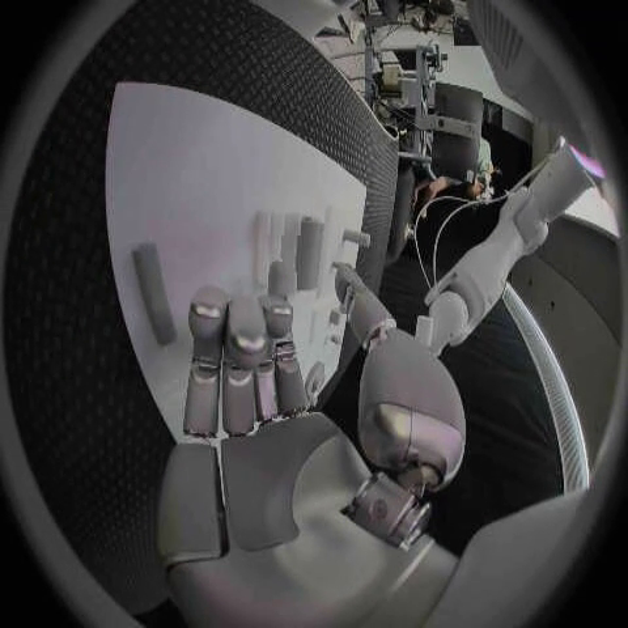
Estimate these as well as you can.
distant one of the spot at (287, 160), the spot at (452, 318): spot at (452, 318)
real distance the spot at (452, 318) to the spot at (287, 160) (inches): 12.7
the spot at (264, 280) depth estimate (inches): 6.9
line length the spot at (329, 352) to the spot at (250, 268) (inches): 10.9
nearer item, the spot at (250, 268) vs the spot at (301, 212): spot at (250, 268)
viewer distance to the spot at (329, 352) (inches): 15.5
